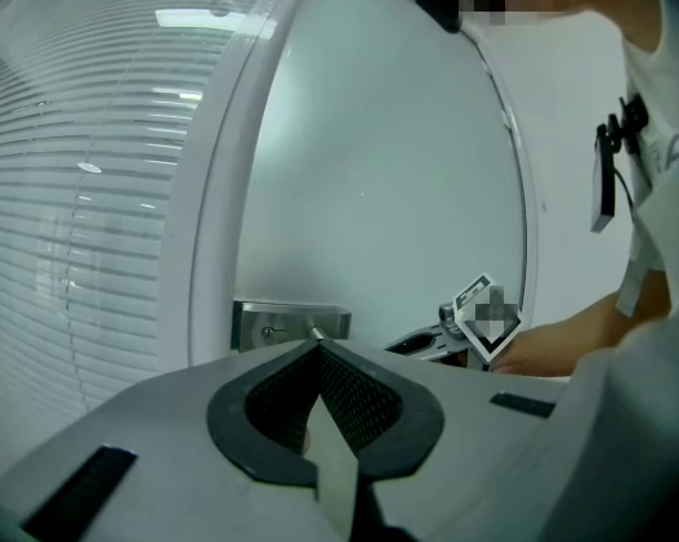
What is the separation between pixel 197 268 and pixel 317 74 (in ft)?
1.254

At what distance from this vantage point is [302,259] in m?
0.279

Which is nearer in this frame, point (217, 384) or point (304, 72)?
point (217, 384)

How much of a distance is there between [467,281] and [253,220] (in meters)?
0.496

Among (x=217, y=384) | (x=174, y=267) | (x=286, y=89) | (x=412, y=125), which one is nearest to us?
(x=217, y=384)

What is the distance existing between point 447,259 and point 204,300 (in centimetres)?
45.5

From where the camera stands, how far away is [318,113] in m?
0.260

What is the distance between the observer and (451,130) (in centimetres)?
40.8

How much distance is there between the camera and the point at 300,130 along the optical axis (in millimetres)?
251

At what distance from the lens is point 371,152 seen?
31.0cm

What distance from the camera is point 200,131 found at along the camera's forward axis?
148 mm

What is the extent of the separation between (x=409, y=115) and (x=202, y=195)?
0.440 m

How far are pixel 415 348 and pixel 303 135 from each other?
14.53 inches

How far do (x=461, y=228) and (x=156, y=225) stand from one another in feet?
1.877

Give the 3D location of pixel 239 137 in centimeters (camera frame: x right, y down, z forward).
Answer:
(-11.0, -15.1, 16.9)

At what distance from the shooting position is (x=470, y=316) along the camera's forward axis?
0.213 meters

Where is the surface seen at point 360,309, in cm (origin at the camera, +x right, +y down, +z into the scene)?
(3.5, 6.5, 33.0)

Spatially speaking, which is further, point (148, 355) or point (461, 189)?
point (461, 189)

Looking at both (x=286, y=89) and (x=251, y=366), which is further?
(x=286, y=89)

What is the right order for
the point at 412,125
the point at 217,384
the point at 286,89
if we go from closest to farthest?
the point at 217,384 < the point at 286,89 < the point at 412,125

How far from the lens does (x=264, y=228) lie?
24.9 centimetres

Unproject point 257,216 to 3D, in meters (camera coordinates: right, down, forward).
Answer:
(-0.112, -0.073, 0.242)

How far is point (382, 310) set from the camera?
0.350 metres
